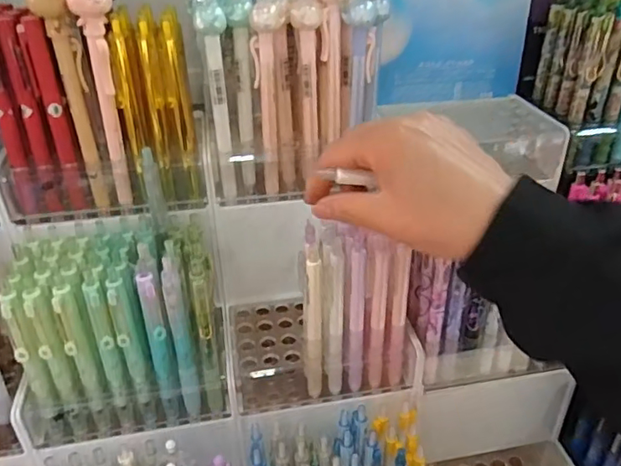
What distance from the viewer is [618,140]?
0.449 metres

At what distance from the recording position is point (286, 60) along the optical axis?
0.385m

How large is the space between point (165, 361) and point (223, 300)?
0.079m

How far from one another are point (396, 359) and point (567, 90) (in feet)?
0.833

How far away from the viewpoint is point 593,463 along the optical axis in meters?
0.444

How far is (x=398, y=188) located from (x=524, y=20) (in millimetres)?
274

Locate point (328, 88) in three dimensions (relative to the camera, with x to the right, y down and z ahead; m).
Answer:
(0.014, -0.103, 0.387)

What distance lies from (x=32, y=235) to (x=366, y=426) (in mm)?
273

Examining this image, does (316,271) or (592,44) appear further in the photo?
(592,44)

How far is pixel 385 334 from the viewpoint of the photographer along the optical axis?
404 mm

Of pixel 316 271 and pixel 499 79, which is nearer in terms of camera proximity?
pixel 316 271

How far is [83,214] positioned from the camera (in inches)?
15.53

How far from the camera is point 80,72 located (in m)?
0.353

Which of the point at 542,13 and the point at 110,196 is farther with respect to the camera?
the point at 542,13

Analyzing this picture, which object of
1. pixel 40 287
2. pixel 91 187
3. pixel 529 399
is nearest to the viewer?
pixel 40 287

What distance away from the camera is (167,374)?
385 mm

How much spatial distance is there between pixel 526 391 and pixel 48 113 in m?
0.458

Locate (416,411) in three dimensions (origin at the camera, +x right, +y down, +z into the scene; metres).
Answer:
(0.083, 0.139, 0.420)

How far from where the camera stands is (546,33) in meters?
0.451

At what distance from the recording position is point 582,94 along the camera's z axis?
0.416m

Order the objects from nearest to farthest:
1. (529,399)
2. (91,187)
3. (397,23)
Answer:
(91,187) → (397,23) → (529,399)

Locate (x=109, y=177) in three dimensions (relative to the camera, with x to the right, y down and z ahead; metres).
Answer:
(-0.142, -0.040, 0.390)

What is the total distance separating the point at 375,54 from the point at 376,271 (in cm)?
15.4
